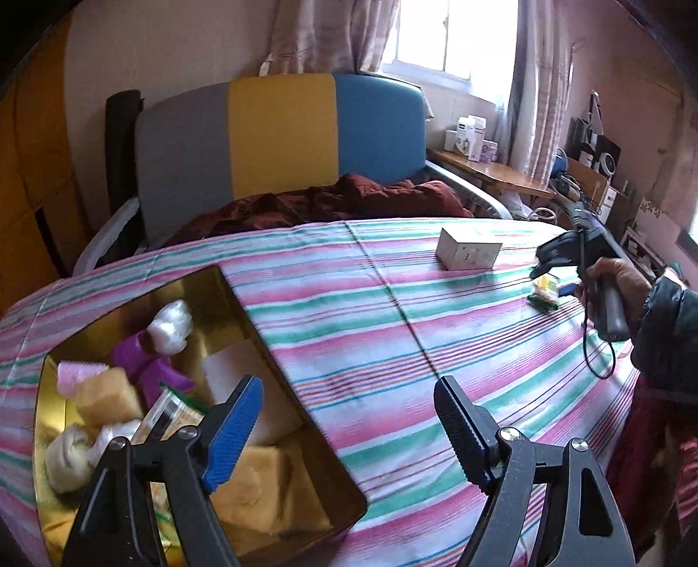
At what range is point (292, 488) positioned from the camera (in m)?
0.163

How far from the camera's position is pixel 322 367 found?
245mm

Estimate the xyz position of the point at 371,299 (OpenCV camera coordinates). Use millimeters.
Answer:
(29, -7, 320)

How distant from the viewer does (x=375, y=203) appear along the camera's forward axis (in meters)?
0.653

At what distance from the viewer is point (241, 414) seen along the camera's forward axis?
3.57 inches

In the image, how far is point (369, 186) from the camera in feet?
2.402

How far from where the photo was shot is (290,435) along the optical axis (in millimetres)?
195

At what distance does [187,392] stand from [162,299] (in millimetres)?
117

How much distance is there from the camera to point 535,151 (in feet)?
3.600

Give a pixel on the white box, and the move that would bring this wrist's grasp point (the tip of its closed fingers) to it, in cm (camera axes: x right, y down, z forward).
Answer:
(469, 254), offset (18.6, -11.2, 24.2)

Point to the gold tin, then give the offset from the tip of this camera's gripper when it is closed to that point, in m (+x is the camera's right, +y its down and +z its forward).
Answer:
(201, 296), offset (-0.168, -0.045, 0.149)

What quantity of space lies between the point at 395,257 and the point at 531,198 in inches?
46.99

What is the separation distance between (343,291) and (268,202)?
424 millimetres

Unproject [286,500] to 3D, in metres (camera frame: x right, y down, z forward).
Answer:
(-0.044, 0.143, 0.155)

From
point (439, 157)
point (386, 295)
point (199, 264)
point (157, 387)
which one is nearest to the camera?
point (157, 387)

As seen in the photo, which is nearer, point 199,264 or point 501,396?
point 501,396

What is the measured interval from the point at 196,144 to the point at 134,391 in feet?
2.837

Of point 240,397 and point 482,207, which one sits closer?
point 240,397

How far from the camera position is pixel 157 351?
0.209 meters
